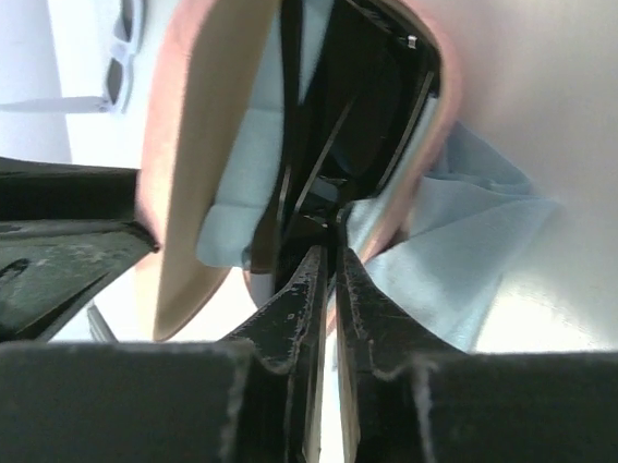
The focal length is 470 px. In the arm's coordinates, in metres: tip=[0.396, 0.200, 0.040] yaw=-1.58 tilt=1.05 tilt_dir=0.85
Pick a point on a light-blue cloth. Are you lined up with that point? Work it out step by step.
Light-blue cloth: pixel (477, 217)
Going straight down, the gripper lands at: (375, 242)
Offset right in the picture ≈ 0.035 m
Offset up in the picture ≈ 0.017 m
Picture right, in the arm's axes = (cos(yaw), sin(yaw)) = (cos(-1.58), sin(-1.58)) = (-0.009, -1.000)
Picture up, in the arm's axes = (-sin(yaw), cos(yaw)) = (1.000, -0.009)
Move = offset right · picture right + offset up · picture up = 0.035 · (-0.009, -1.000) + 0.017 · (1.000, -0.009) = (0.017, -0.035) m
New position = tip + move = (0.396, 0.200) + (0.017, -0.035) = (0.413, 0.165) m
Distance to move = √(0.017² + (-0.035)²) = 0.039 m
Lined up (within 0.02 m)? 0.039 ≥ 0.02, so no
